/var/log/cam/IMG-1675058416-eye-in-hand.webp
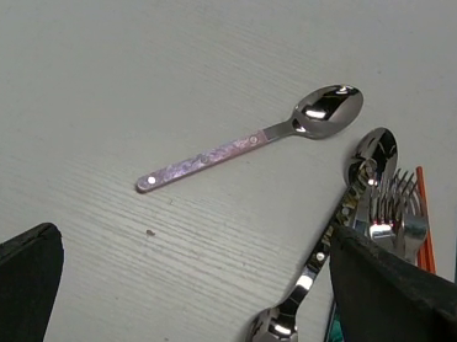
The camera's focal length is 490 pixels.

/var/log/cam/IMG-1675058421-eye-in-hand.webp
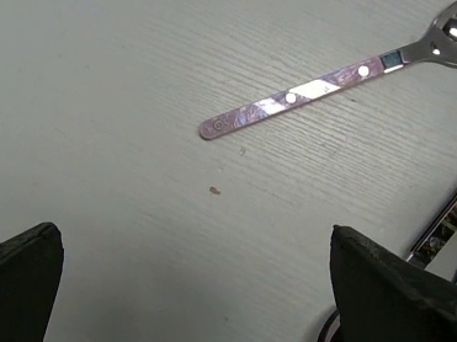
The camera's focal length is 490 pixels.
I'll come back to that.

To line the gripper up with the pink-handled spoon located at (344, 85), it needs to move 84 mm to the right.
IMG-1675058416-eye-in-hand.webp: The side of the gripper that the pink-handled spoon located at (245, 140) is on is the right.
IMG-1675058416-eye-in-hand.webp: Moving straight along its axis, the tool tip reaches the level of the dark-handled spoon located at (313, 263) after 112 mm.
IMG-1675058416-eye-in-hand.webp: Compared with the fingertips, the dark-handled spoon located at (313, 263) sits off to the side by 86 mm to the right.
